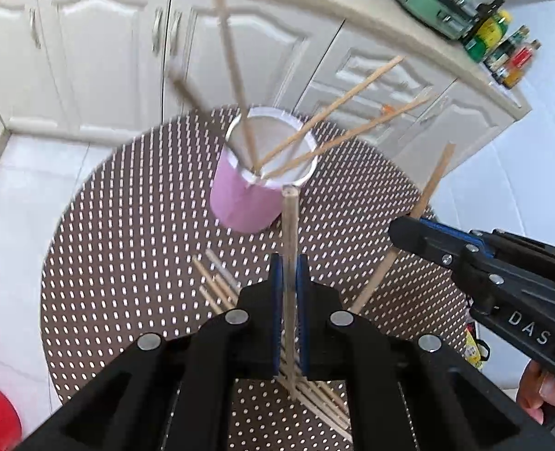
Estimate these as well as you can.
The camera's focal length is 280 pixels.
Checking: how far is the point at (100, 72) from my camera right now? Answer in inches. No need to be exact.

~24 inches

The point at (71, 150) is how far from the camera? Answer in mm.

~909 millimetres

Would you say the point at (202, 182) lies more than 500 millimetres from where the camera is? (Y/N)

N

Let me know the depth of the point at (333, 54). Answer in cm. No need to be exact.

~61 centimetres

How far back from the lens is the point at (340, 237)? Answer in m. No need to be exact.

~0.35 metres

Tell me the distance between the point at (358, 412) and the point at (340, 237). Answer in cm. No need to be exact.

~30 centimetres

